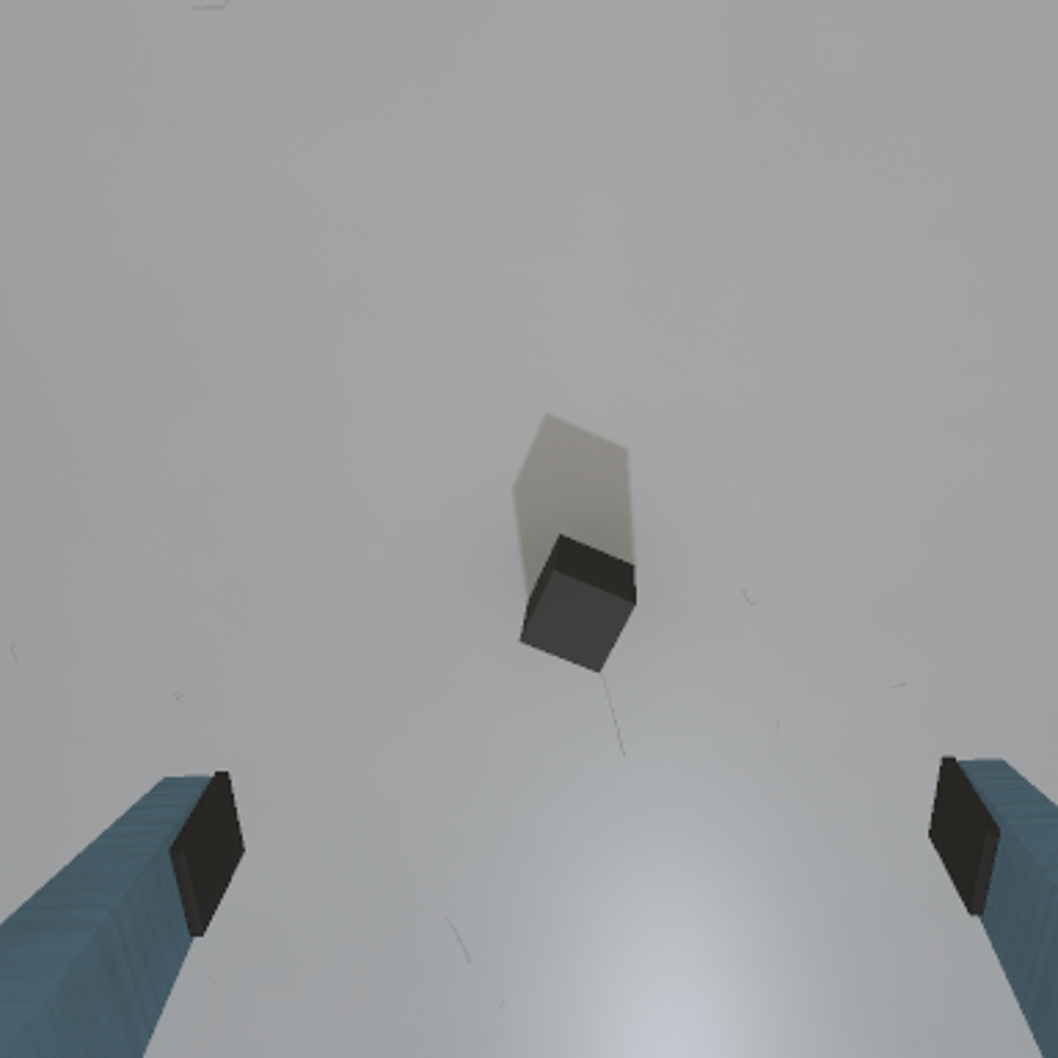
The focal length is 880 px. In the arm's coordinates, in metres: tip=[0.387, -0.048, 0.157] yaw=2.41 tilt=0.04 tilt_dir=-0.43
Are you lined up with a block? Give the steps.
Block: at (579, 604)
Going straight down, the gripper lands at: (601, 541)
Gap right in the picture ≈ -0.005 m
Gap up in the picture ≈ -0.007 m
Picture right, in the arm's axes = (cos(yaw), sin(yaw)) = (cos(2.41), sin(2.41)) = (-0.744, 0.668)
Picture up, in the arm's axes = (-sin(yaw), cos(yaw)) = (-0.668, -0.744)
Move = gap right × picture right + gap up × picture up = -0.005 × (-0.744, 0.668) + (-0.007) × (-0.668, -0.744) = (0.008, 0.002) m
Goal = tip + move = (0.387, -0.048) + (0.008, 0.002) = (0.395, -0.046) m
Distance to move = √(0.008² + 0.002²) = 0.008 m
Lined up (within 0.02 m)? 0.008 < 0.02, so yes
